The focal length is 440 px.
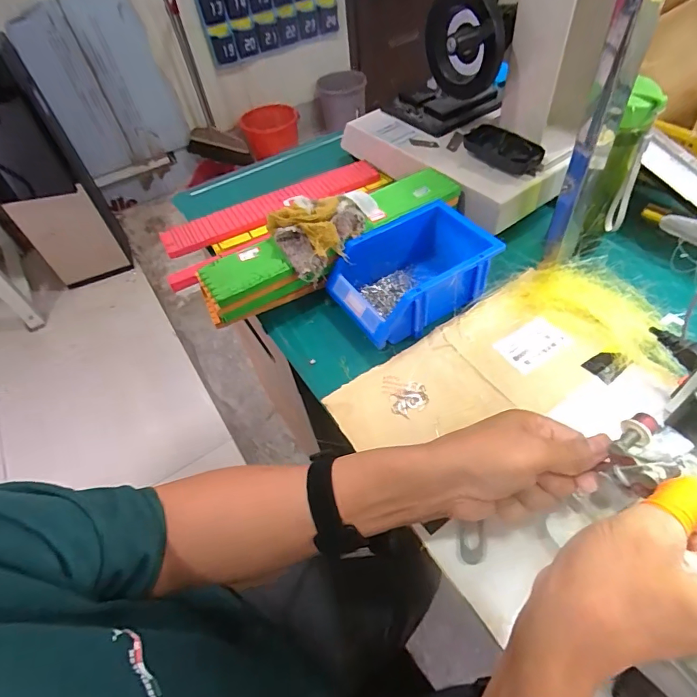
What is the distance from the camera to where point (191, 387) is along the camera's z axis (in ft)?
5.564

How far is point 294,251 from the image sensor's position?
0.516 m

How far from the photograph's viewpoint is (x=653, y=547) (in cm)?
20.0

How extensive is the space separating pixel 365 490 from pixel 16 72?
6.056 feet

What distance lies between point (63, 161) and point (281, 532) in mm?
1992

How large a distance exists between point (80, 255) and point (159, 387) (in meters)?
0.683

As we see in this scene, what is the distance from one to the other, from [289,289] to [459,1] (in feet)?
1.354

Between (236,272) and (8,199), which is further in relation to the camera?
(8,199)

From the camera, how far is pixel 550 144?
58.8cm

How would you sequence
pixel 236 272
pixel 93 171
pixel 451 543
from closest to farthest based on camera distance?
pixel 451 543 < pixel 236 272 < pixel 93 171

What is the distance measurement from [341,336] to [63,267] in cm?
186.3

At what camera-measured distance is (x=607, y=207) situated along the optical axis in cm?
50.8

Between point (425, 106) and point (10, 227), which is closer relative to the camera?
point (425, 106)

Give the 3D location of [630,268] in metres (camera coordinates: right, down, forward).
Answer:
(0.352, -0.099, 0.532)

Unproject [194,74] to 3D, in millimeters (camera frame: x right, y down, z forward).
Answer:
(-815, -1459, 2350)

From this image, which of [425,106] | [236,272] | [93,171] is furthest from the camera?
[93,171]

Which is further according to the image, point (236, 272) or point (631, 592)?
point (236, 272)

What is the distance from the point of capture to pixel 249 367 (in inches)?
56.13

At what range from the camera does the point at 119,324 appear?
1766mm

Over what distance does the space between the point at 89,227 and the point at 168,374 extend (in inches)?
25.84

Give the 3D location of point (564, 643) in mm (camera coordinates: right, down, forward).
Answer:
(102, 140, 203)

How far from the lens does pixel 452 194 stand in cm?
58.2

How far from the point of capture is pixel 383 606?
0.545 meters
